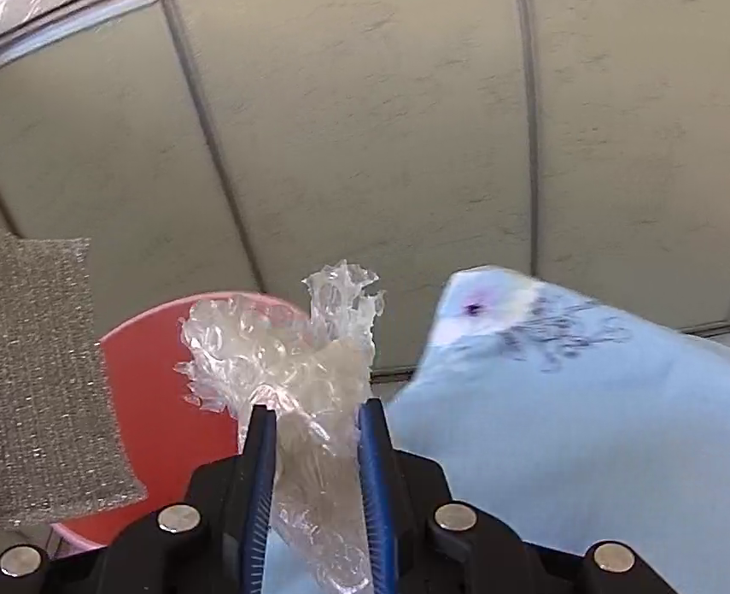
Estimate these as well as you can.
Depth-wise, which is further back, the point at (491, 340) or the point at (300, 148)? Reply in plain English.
Looks like the point at (300, 148).
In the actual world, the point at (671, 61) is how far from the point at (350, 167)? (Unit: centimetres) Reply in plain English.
That's roughly 43.4 cm.
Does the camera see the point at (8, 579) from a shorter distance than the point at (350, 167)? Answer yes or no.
Yes
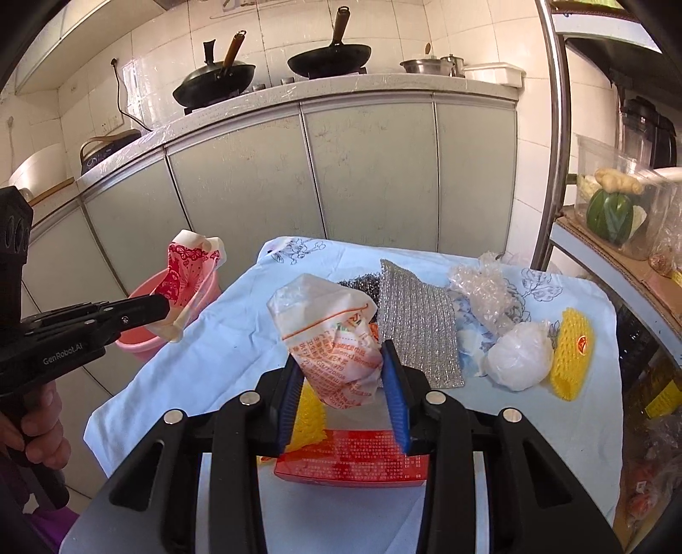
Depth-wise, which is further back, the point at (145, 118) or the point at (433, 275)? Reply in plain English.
Looks like the point at (145, 118).
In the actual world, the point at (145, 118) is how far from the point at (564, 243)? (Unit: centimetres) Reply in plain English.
That's roughly 158.6 cm.
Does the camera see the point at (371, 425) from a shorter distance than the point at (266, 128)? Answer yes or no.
Yes
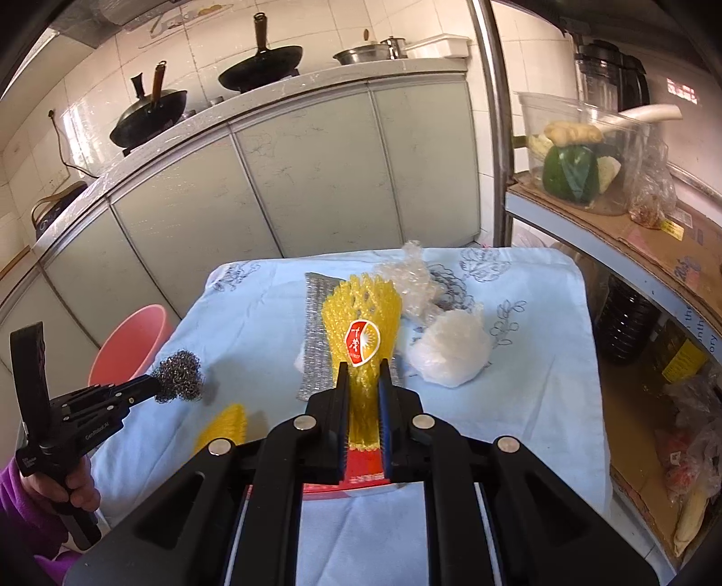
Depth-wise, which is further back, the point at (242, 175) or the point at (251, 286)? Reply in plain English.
Looks like the point at (242, 175).
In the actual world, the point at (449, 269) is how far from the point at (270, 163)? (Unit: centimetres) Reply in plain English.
That's roughly 57.7 cm.
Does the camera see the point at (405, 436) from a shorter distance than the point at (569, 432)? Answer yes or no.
Yes
